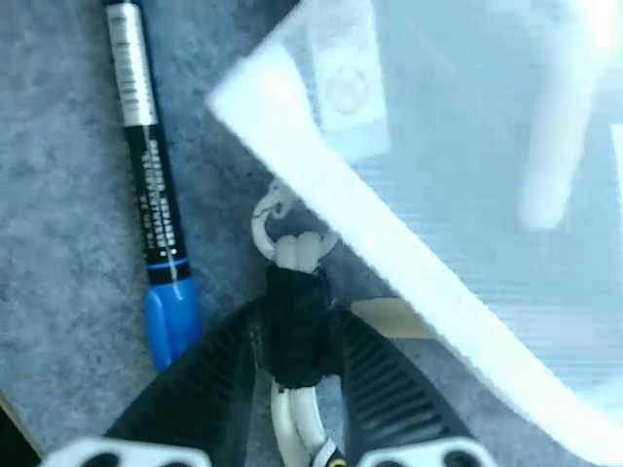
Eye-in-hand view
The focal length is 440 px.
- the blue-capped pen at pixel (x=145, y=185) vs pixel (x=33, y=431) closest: the blue-capped pen at pixel (x=145, y=185)
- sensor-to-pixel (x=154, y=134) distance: 111 millimetres
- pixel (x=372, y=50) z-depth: 103 millimetres
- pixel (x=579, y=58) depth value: 113 millimetres
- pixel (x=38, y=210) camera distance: 122 millimetres
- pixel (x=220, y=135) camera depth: 119 millimetres
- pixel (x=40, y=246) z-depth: 124 millimetres
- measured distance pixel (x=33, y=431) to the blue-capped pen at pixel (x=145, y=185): 87 millimetres
